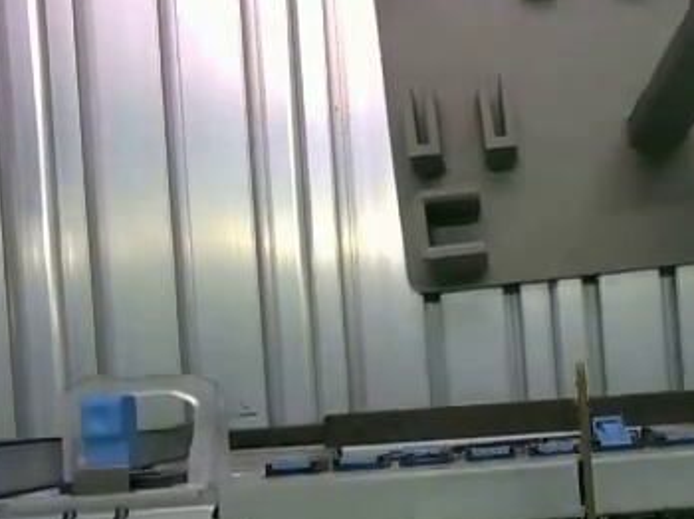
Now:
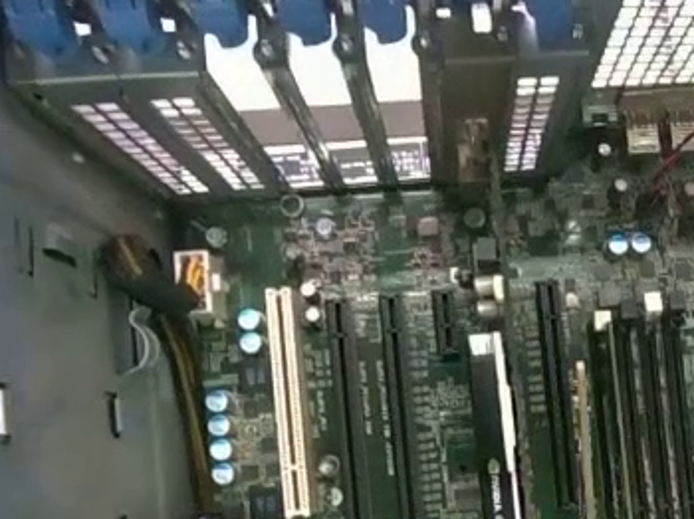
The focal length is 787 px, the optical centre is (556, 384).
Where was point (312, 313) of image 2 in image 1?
out of view
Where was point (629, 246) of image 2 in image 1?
out of view
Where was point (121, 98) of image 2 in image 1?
out of view
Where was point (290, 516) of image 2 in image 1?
out of view
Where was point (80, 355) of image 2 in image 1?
out of view
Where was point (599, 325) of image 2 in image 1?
out of view
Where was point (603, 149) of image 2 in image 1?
out of view
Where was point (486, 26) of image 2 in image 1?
hidden
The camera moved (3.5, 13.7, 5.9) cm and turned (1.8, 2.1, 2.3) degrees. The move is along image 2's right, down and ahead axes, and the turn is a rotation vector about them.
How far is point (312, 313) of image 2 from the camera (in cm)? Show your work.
Same point in image 1: out of view, so can't triangulate
Depth ~ 29.4 cm
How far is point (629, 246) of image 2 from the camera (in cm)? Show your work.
Same point in image 1: out of view, so can't triangulate
Depth ~ 32.1 cm
